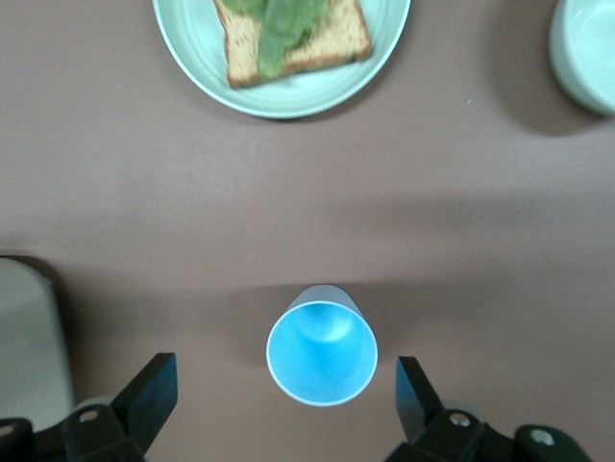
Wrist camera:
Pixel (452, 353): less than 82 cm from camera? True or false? true
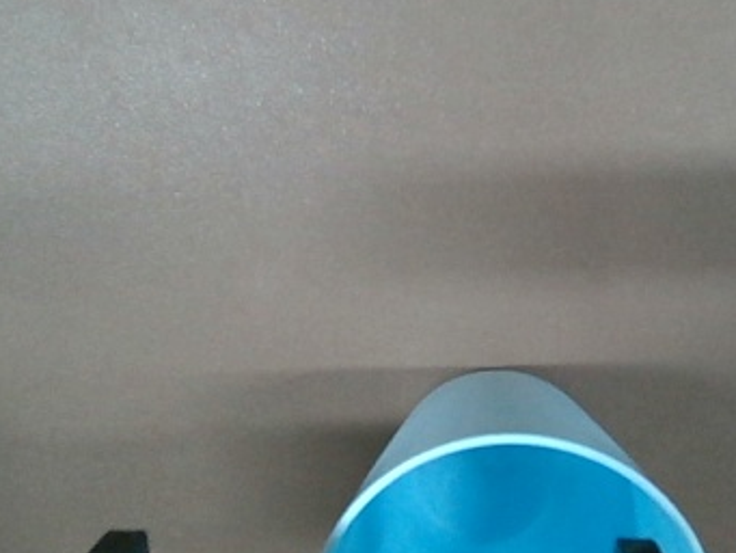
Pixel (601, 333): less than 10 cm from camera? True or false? false
